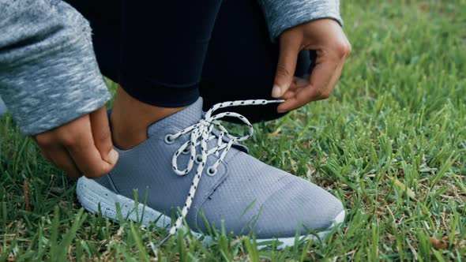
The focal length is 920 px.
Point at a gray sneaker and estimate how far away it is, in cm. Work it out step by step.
Position in the image: (209, 184)
Opposite edges: (79, 179), (342, 205)
Size in pixels = sqrt((342 - 79)^2 + (205 - 179)^2) = 264 px
Actual size: about 25.1 cm
Distance = focal length * actual size / size in pixels = 920 * 25.1 / 264 = 87.5 cm
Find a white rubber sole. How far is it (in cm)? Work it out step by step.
Position in the image: (149, 215)
Opposite edges: (78, 198), (325, 236)
Size in pixels = sqrt((325 - 78)^2 + (236 - 198)^2) = 250 px
Actual size: about 24.5 cm
Distance = focal length * actual size / size in pixels = 920 * 24.5 / 250 = 90.2 cm
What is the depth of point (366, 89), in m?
1.236
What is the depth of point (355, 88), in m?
1.265
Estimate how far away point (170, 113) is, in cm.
86.8
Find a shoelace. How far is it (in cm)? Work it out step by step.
Position in the image: (206, 137)
Opposite edges: (160, 243), (236, 101)
Size in pixels = sqrt((236 - 160)^2 + (243 - 101)^2) = 161 px
Actual size: about 15.4 cm
Distance = focal length * actual size / size in pixels = 920 * 15.4 / 161 = 88.0 cm
